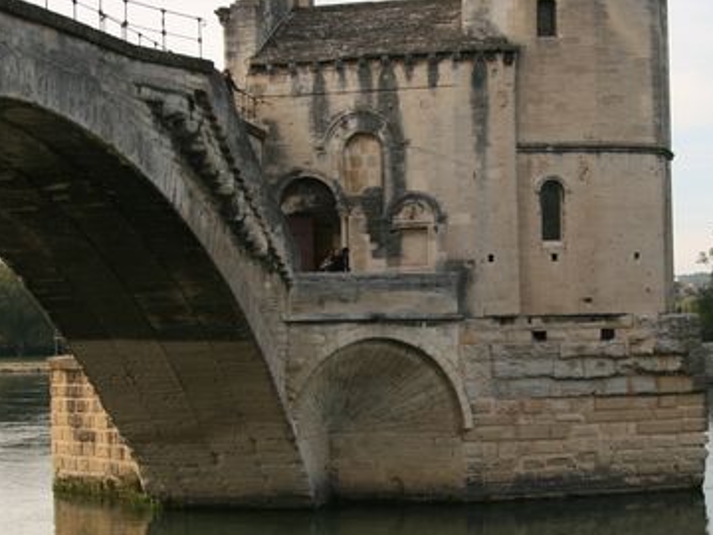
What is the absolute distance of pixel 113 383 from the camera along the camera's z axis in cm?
2469

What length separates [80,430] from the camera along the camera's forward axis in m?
28.5

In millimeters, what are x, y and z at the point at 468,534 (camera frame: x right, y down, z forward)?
(1930, 4596, 23503)

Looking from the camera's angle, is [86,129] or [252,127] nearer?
[86,129]

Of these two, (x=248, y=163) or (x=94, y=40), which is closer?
(x=94, y=40)

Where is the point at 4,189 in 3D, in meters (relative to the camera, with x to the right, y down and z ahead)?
(-4.98, -1.10, 19.78)

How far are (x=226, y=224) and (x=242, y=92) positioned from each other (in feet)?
17.1

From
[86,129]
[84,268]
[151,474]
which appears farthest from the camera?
[151,474]

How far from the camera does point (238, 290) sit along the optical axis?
22.7 m

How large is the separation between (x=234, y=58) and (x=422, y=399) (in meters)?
8.12

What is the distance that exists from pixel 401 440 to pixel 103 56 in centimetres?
1054

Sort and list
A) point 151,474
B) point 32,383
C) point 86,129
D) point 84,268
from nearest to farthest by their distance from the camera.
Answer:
point 86,129 < point 84,268 < point 151,474 < point 32,383

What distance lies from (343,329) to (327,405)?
1875 millimetres

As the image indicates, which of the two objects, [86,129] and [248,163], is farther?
[248,163]

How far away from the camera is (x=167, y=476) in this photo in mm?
26182

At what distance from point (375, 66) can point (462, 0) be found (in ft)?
8.03

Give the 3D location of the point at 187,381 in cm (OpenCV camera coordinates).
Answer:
(-300, 202, 2444)

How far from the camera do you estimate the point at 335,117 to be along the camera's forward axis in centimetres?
2750

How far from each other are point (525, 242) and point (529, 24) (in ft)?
14.0

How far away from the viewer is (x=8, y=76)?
1593 centimetres

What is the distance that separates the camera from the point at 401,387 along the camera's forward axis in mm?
25658

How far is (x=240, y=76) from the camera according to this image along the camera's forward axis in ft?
92.3

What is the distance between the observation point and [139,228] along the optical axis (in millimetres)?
21212
